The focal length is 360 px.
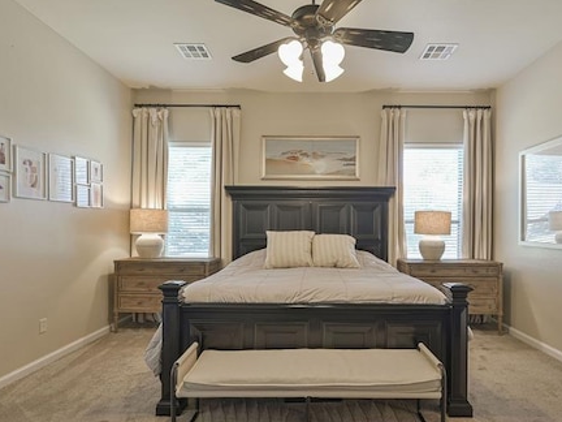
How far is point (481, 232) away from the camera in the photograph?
14.7ft

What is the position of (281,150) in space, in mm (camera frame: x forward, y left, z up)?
(4843, -28, 789)

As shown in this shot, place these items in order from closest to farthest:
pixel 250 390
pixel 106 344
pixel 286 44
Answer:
pixel 250 390
pixel 286 44
pixel 106 344

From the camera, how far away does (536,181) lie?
3642 mm

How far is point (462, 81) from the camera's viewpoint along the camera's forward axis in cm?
435

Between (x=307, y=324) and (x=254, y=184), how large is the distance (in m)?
2.72

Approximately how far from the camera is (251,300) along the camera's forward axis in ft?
7.98

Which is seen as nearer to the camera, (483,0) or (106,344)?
(483,0)

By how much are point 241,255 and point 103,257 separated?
158 cm

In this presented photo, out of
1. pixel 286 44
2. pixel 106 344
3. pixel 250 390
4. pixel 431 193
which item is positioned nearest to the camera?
pixel 250 390

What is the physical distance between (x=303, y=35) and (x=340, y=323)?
1.96 m

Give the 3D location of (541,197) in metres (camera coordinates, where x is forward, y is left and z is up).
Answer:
(3.55, -2.70, 0.14)

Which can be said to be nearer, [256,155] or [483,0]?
[483,0]

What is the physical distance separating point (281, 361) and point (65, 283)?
263cm

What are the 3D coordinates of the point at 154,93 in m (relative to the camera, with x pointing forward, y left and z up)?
(5.03, 1.65, 1.55)

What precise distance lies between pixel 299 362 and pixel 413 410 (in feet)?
3.08

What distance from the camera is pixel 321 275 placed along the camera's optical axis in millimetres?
3030

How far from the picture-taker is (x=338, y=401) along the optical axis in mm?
2497

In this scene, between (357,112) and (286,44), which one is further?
(357,112)

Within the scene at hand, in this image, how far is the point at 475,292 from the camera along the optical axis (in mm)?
4048

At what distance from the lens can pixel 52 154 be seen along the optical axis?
3579mm

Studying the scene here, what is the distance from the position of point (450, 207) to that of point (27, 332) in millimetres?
4775

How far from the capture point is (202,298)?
8.08 ft
